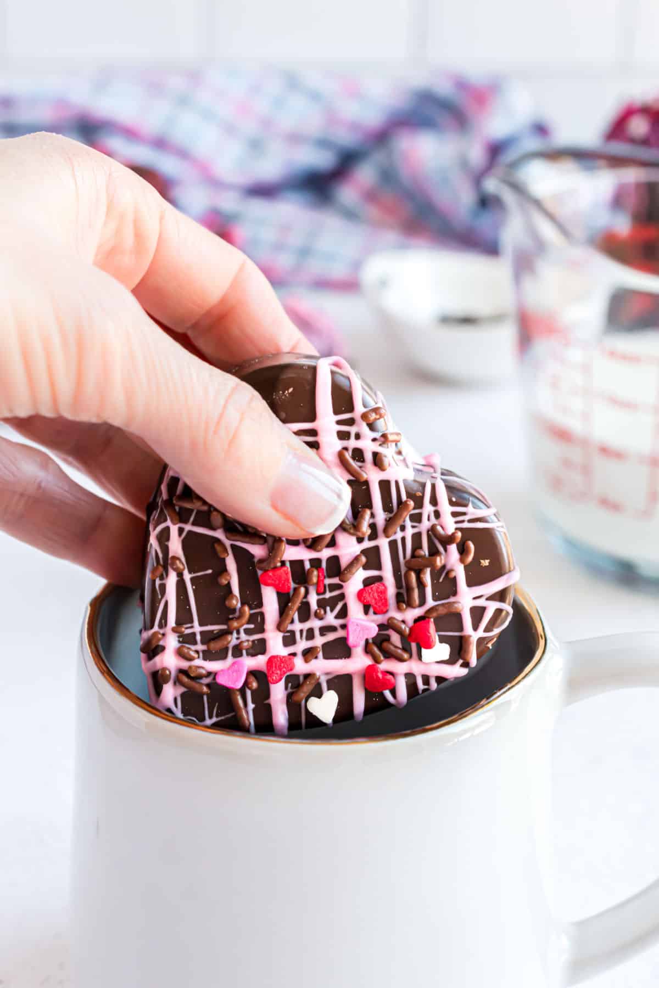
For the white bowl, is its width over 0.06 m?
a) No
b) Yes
b
